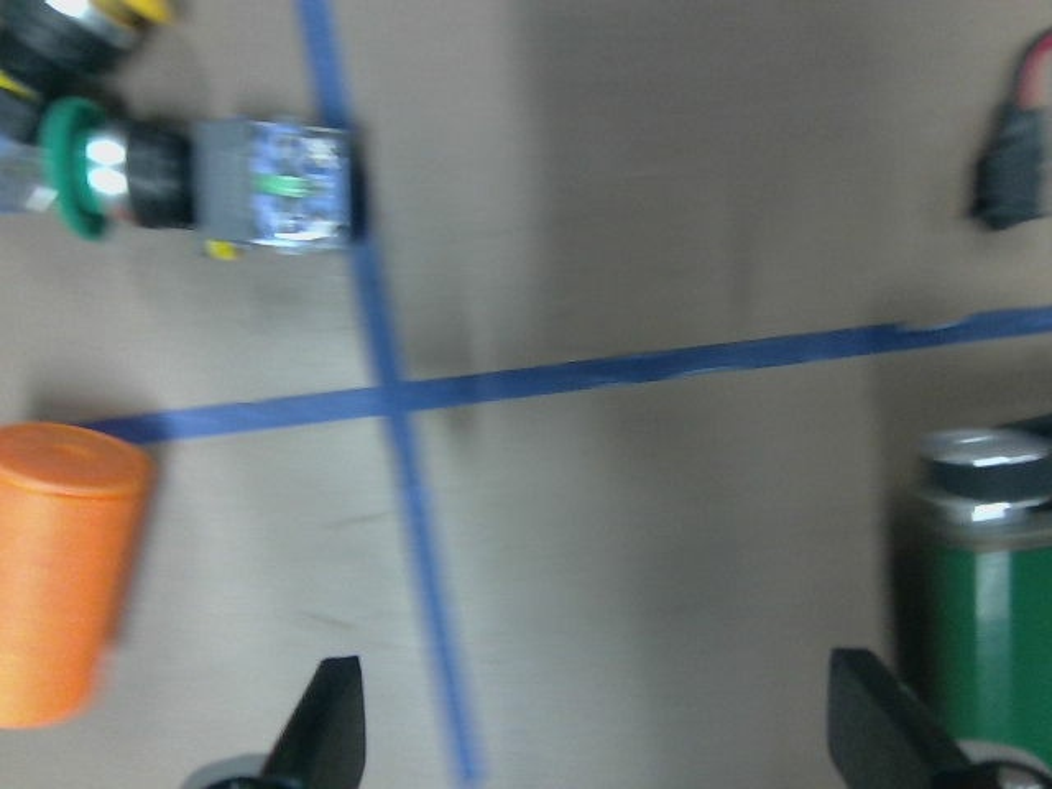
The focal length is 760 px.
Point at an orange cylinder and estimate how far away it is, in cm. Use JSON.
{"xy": [74, 484], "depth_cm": 21.9}
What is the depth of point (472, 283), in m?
0.250
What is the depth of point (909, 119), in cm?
24.9
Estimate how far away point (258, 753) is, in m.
0.280
